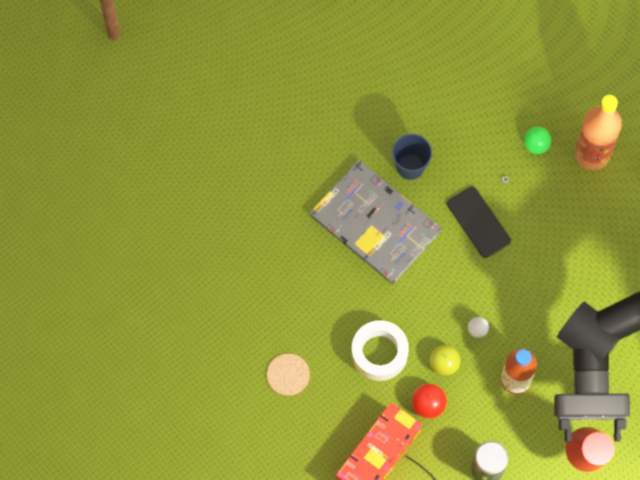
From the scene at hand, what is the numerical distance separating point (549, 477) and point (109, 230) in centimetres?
105.2

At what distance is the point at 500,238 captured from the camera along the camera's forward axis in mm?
4725

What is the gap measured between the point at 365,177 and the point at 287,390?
1.595 ft

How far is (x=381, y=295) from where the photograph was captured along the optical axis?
4.70 metres

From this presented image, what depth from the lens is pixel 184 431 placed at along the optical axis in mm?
4611

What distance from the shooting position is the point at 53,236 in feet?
15.54

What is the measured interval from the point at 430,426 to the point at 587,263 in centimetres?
48.3

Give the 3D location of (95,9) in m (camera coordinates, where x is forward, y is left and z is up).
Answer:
(4.891, 0.487, 0.500)

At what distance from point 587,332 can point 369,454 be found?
1.694ft

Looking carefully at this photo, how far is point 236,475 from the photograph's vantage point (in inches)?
180.44

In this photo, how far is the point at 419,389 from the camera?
4.58m

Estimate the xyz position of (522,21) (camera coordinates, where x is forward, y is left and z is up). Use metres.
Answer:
(4.880, -0.439, 0.473)

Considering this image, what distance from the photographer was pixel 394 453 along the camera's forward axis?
452.9 cm

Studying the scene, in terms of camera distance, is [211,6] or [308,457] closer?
[308,457]

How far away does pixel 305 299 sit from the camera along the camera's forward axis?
469.4 cm

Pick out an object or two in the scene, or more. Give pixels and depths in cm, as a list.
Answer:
- phone (478, 222): 473.5 cm
